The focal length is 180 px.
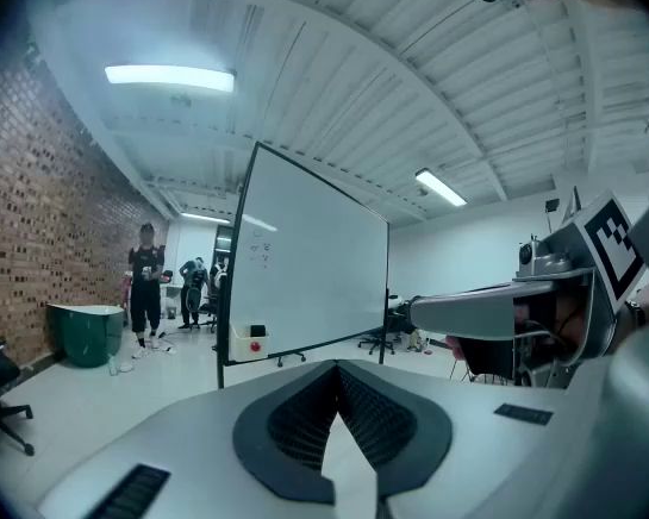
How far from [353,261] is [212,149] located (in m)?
2.849

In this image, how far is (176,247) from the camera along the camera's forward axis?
3.780 m

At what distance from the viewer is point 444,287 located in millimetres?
3302

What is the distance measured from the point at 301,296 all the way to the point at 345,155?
8.349 feet

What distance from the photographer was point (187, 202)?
12.865 ft

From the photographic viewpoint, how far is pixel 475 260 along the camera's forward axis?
2881 mm

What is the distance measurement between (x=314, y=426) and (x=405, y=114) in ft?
8.326

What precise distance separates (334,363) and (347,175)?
3336mm

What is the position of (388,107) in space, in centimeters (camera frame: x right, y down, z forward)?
(68.1, -171.9, 161.2)

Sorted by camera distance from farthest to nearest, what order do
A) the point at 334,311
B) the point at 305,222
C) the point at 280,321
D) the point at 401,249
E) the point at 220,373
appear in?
the point at 401,249, the point at 334,311, the point at 305,222, the point at 280,321, the point at 220,373

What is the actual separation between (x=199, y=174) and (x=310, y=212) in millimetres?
3419

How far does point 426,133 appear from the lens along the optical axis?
5.964 feet

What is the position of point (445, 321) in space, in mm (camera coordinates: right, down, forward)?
(75, 38, 93)

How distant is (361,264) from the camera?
3.871 ft

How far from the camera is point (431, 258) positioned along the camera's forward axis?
3.666 m

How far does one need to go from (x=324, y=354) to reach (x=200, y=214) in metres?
4.392

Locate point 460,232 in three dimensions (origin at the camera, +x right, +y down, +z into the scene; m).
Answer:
(2.889, -0.614, 3.236)

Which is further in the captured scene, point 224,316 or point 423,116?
point 423,116

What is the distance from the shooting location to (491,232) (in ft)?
8.821

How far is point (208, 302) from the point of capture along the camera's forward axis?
3.302m

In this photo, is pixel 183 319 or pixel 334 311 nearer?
pixel 334 311

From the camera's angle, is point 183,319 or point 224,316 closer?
point 224,316

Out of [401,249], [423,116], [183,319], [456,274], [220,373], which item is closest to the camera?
[220,373]
